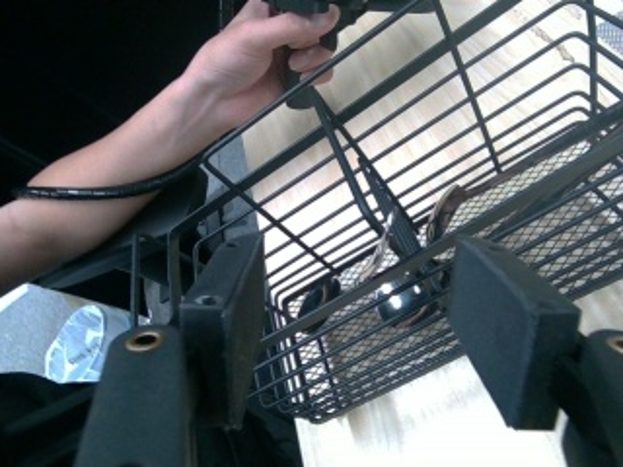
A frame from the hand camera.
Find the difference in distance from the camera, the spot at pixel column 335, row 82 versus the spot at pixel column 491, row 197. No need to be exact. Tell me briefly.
Something like 15 centimetres.
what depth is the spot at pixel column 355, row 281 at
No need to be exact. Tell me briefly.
It's roughly 26 centimetres from the lens.
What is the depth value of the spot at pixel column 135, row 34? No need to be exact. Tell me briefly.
106 centimetres.
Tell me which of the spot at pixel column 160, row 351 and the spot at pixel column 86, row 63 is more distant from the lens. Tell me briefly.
The spot at pixel column 86, row 63 lies farther out.
